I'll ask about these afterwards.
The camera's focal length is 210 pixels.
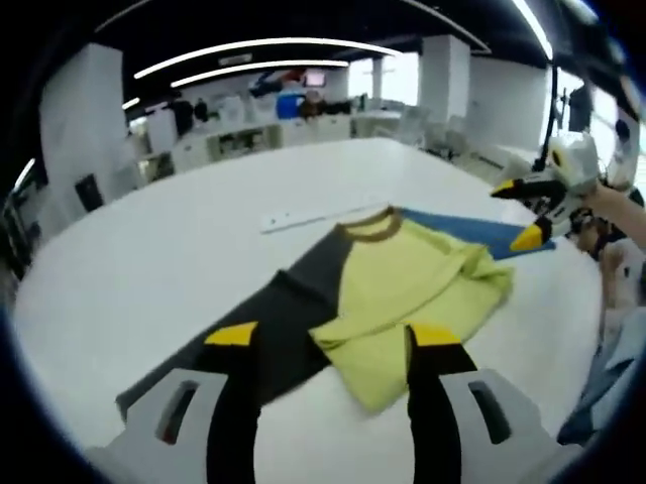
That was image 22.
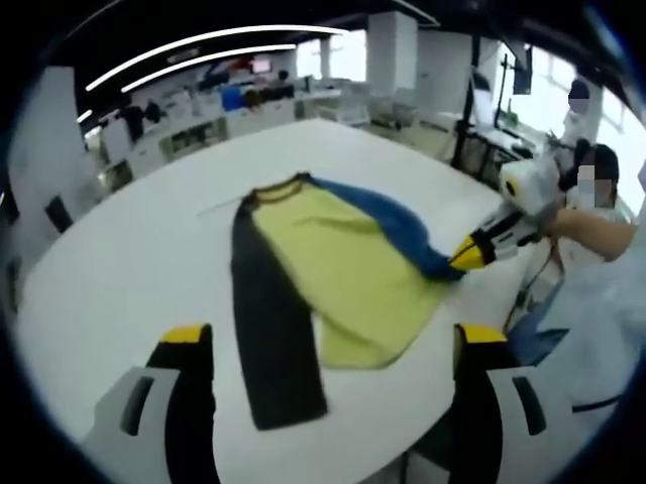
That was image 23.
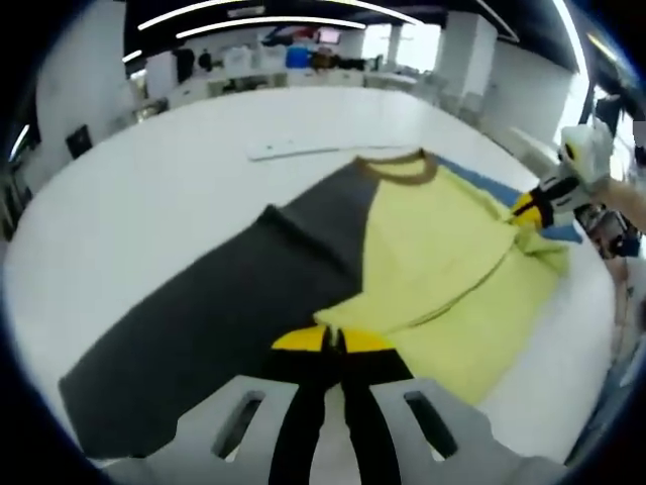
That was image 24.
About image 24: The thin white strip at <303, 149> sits 28.0cm from the camera.
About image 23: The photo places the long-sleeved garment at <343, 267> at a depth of 32.4cm.
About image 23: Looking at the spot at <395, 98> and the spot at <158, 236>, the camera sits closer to the spot at <158, 236>.
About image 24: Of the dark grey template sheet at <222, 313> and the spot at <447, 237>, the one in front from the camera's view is the dark grey template sheet at <222, 313>.
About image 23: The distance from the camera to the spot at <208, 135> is 352.8cm.
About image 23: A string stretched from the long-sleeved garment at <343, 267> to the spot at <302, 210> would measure 17.0cm.
